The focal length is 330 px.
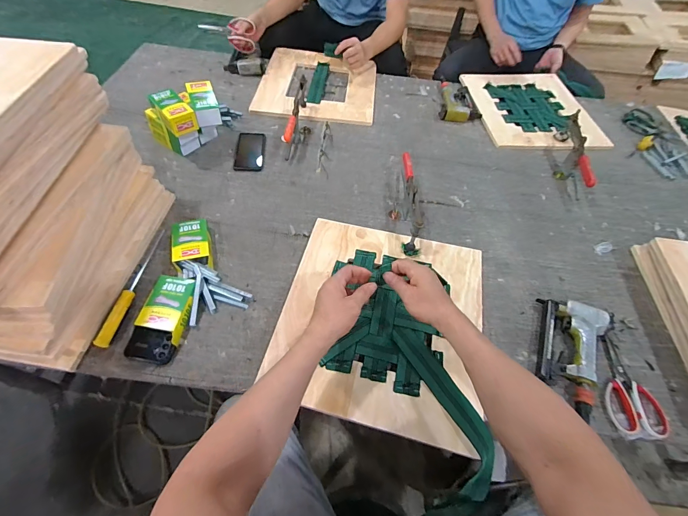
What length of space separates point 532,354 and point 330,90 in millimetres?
1040

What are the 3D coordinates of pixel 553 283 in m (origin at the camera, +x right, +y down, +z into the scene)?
(0.487, 0.060, 0.767)

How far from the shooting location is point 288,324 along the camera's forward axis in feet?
2.149

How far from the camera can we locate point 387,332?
2.152 feet

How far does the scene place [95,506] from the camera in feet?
2.913

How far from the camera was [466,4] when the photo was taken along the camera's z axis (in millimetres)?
1642

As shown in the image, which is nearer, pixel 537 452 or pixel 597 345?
pixel 537 452

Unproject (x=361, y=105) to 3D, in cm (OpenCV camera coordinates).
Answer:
(5.8, -51.2, 110.8)

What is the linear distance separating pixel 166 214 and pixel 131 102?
527 mm

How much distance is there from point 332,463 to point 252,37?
145.3cm

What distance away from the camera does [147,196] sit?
0.754 m

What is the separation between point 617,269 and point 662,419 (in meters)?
0.341

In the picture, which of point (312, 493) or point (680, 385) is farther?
point (680, 385)

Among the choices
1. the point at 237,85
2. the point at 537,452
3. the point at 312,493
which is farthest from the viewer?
the point at 237,85

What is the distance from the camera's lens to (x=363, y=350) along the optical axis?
63.0 cm

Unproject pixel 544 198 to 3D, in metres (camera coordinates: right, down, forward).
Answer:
(0.570, -0.169, 0.940)

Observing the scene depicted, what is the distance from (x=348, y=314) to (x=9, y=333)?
0.536 m

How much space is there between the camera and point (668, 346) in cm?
69.7

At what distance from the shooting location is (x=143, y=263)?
719 mm

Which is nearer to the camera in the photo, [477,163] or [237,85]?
[477,163]

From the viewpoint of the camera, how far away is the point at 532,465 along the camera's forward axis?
1.268ft

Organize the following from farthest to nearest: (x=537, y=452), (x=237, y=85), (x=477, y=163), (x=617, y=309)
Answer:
(x=237, y=85) > (x=477, y=163) > (x=617, y=309) > (x=537, y=452)

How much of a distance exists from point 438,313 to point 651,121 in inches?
49.07
